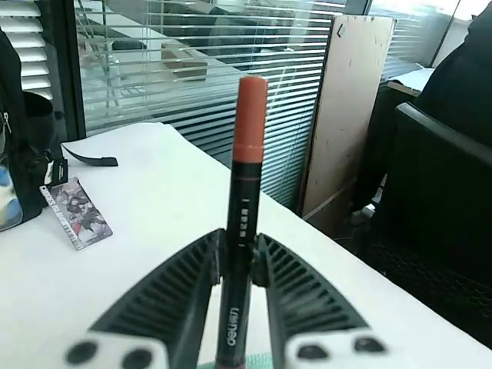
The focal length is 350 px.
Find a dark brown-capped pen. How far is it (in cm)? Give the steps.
Pixel: (251, 99)
Edges: (247, 162), (252, 76)
Size in the image = √((252 - 247)² + (162 - 76)²) = 86 px
True size ≈ 3.2 cm
Distance = focal length × true size / size in the image = 350 × 3.2 / 86 = 13.0 cm
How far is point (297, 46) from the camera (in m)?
1.006
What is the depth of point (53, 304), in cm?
37.4
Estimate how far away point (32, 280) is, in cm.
39.5
